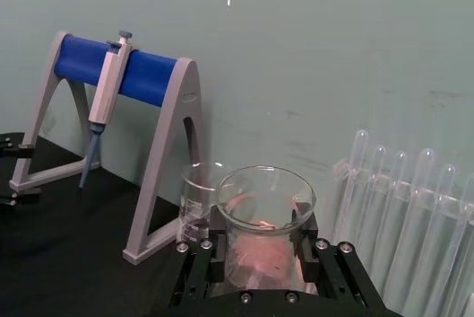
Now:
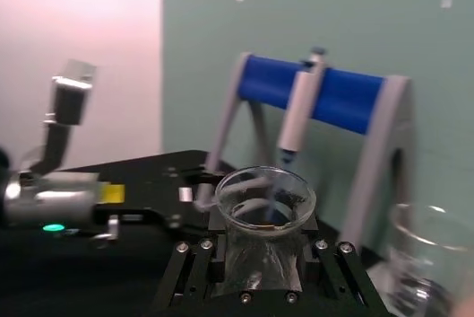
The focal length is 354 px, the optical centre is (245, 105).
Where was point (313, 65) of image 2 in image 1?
[119, 46]
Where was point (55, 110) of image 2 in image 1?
out of view
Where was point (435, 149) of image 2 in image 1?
[223, 118]
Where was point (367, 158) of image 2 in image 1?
[160, 126]
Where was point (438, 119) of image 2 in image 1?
[224, 95]
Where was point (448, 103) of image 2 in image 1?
[230, 82]
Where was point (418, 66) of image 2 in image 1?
[211, 52]
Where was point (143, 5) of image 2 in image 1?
out of view
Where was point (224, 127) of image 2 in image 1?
[40, 104]
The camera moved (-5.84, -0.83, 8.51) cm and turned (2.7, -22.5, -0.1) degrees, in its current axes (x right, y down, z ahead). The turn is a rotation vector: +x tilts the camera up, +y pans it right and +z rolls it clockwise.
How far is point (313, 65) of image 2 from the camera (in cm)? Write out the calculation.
Match in image 1: (119, 46)
Lens distortion: small
With the camera's turn undone = (119, 46) rotated by (-2.7, 22.5, 0.1) degrees = (263, 66)
Shift in x = 263 − 313 = -50 px
Pixels from centre = 263 − 245 = 18 px
Depth = (focal length × move right − pixels from centre × move ahead) ÷ shift = (354 × (-5.84) − 18 × 8.51) ÷ (-50) = (-2067.36 − 153.18) ÷ (-50) = -2220.54 ÷ (-50) = 44.4 cm
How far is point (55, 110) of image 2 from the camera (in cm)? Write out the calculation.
Match in image 1: out of view, so can't triangulate
Estimated depth ≈ 27.4 cm
